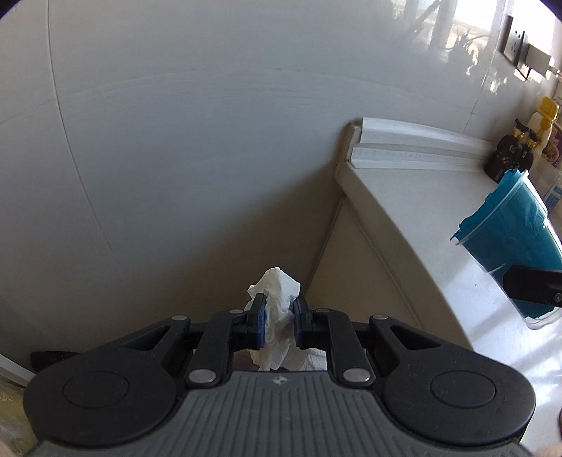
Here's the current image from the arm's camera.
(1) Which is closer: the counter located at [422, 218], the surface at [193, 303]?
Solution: the counter located at [422, 218]
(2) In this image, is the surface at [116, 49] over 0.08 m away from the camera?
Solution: yes
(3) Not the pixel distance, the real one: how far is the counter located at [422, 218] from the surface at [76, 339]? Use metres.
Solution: about 0.74 m
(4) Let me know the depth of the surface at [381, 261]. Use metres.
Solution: about 0.29 m
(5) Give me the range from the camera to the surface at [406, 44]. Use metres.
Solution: about 0.21 m
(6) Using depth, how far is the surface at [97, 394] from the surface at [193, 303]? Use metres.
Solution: about 0.45 m
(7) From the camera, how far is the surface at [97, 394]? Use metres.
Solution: about 0.04 m
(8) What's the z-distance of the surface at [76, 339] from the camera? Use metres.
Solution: about 0.45 m
